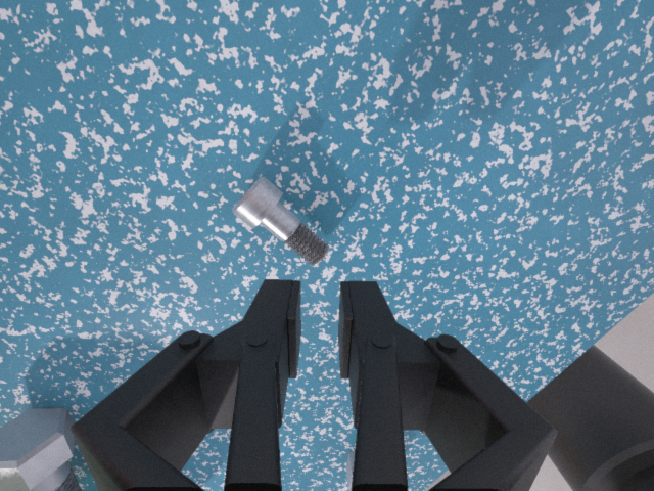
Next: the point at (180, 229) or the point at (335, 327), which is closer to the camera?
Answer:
point at (180, 229)
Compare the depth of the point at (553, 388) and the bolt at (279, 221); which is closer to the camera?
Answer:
bolt at (279, 221)
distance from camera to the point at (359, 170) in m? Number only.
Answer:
0.124
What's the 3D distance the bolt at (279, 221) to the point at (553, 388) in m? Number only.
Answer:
0.256
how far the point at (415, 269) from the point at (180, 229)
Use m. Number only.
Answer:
0.109
